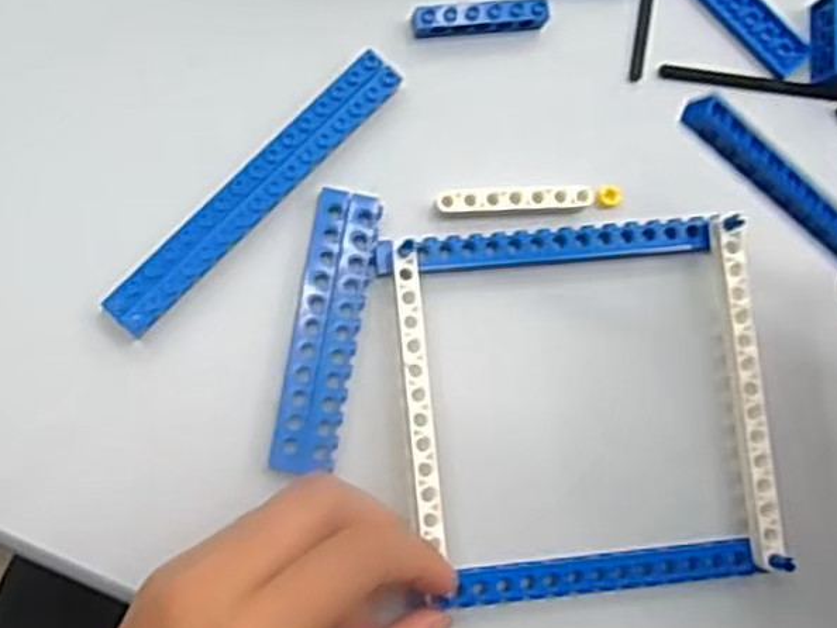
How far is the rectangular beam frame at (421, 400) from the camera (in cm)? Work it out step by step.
Edge pixels: (566, 230), (605, 596)
Physical span ≈ 12.3 cm
Apparent span = √((605 - 566)² + (596 - 230)²) = 368 px
Focal length ≈ 980 px
Depth = focal length · physical span / apparent span = 980 · 12.3 / 368 = 32.8 cm
